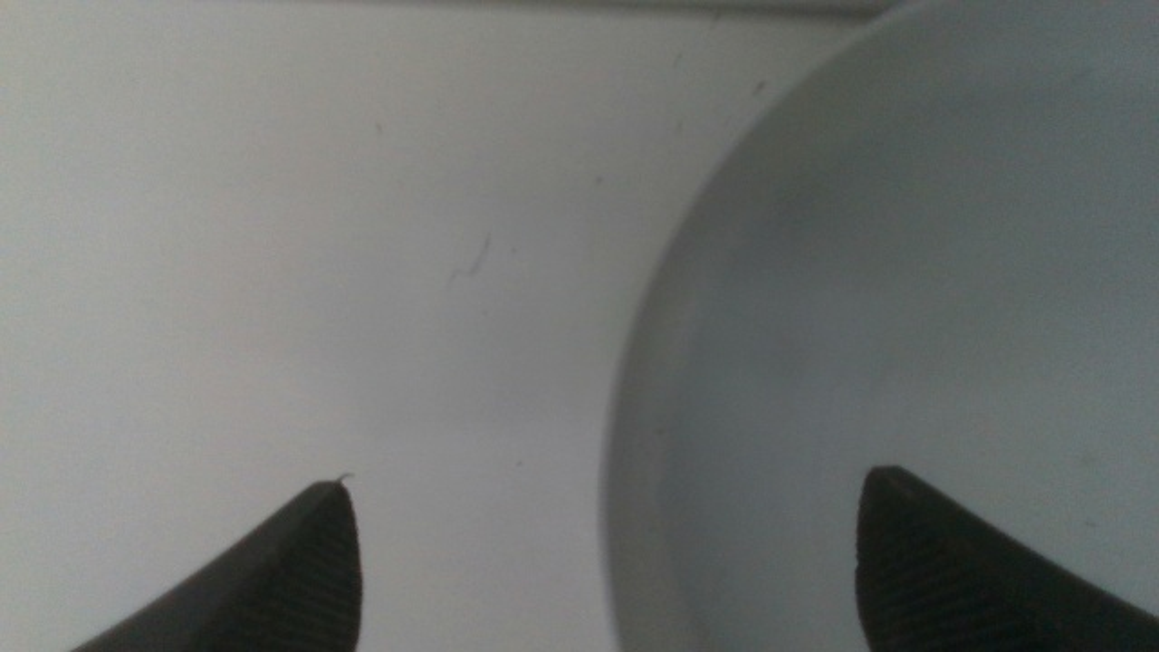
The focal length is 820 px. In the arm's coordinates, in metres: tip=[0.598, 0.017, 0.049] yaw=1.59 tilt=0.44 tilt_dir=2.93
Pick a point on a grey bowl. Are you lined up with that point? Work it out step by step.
Grey bowl: at (906, 326)
Where the gripper would land: (589, 490)
Offset right in the image ≈ 0.064 m
Offset up in the image ≈ 0.029 m
Image right, in the arm's axes = (cos(yaw), sin(yaw)) = (cos(1.59), sin(1.59)) = (-0.019, 1.000)
Image up, in the arm's axes = (-sin(yaw), cos(yaw)) = (-1.000, -0.019)
Move = offset right · image right + offset up · image up = 0.064 · (-0.019, 1.000) + 0.029 · (-1.000, -0.019) = (-0.030, 0.063) m
Goal = tip + move = (0.598, 0.017) + (-0.030, 0.063) = (0.568, 0.080) m
Length of the move = √((-0.030)² + 0.063²) = 0.070 m
Lined up (within 0.02 m)? 0.070 ≥ 0.02, so no
